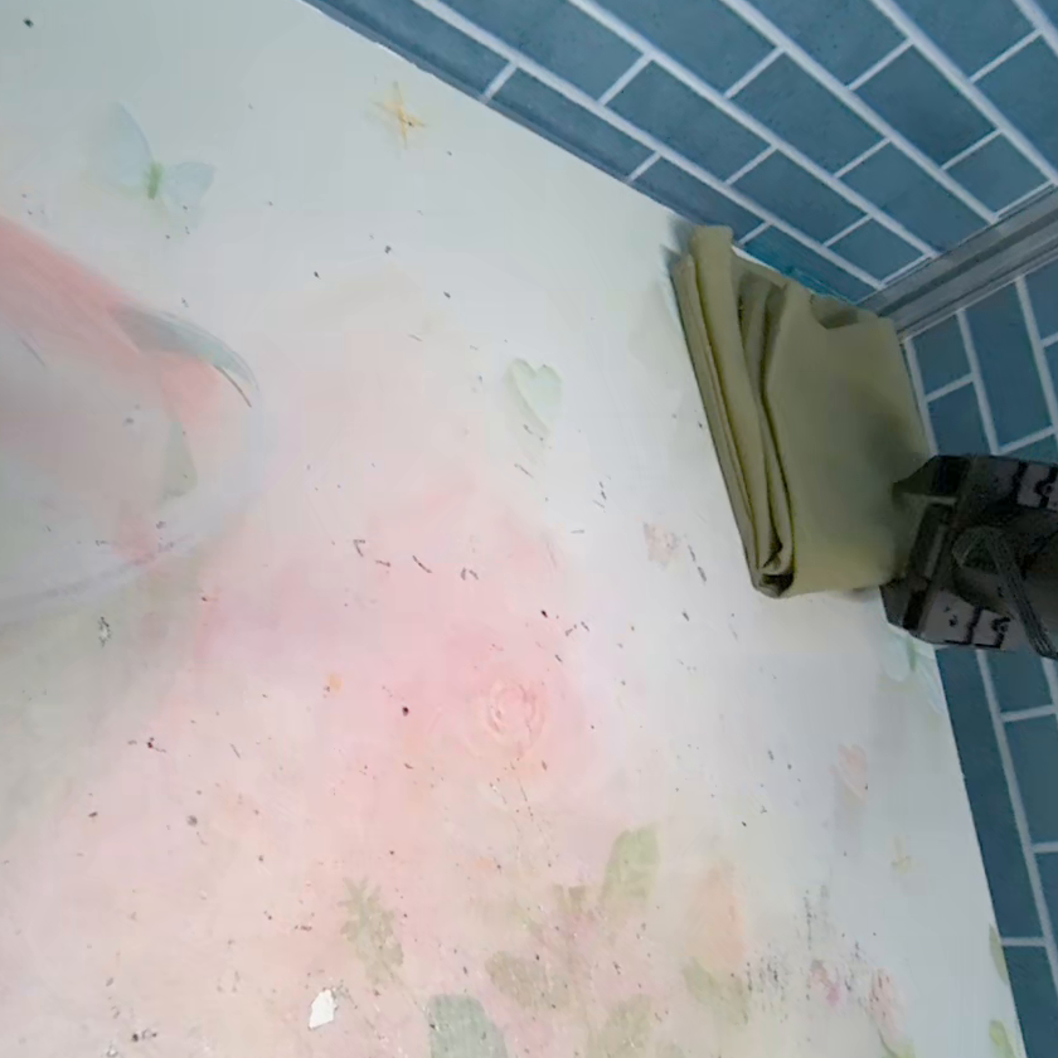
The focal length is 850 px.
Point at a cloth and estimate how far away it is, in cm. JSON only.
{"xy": [797, 364], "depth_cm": 53.3}
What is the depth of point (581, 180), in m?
0.479
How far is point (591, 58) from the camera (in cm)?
46.2
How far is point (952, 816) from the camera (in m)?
0.583
